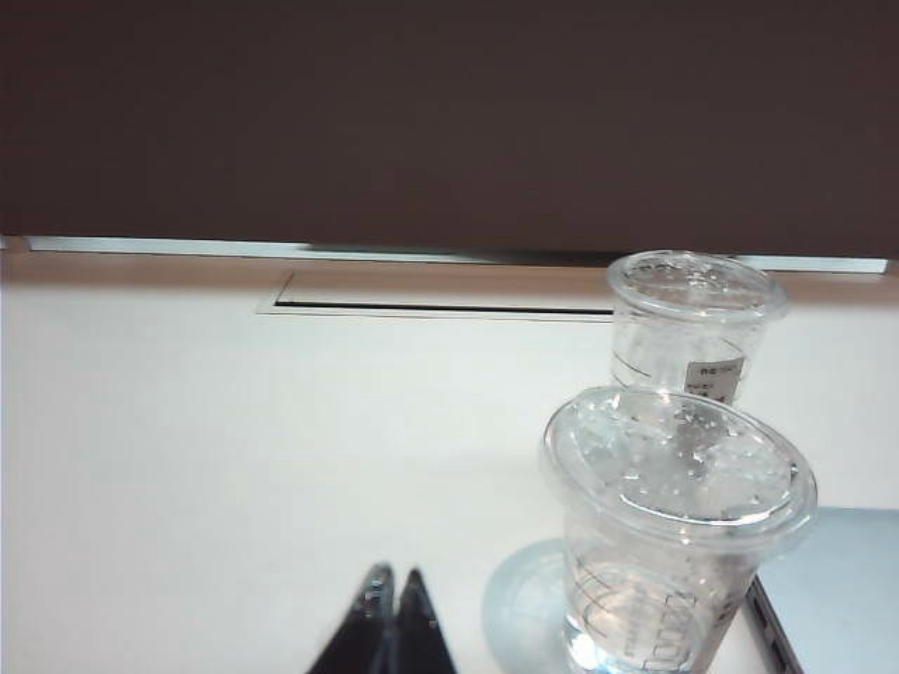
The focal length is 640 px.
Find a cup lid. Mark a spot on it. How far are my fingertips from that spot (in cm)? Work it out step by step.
Where the fingertips would meet: at (399, 594), depth: about 9.5 cm
Cup lid: at (681, 469), depth: about 22.4 cm
Ahead = object depth - fingertip depth = 22.4 - 9.5 = 12.9 cm
Right of the fingertips: about 8.7 cm
Down from the fingertips: about 0.8 cm
Total distance = sqrt(ahead^2 + right^2 + down^2) = sqrt(12.9^2 + 8.7^2 + 0.8^2) = 15.6 cm
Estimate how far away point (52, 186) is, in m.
0.672
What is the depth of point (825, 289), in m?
0.709
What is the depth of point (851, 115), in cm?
66.3
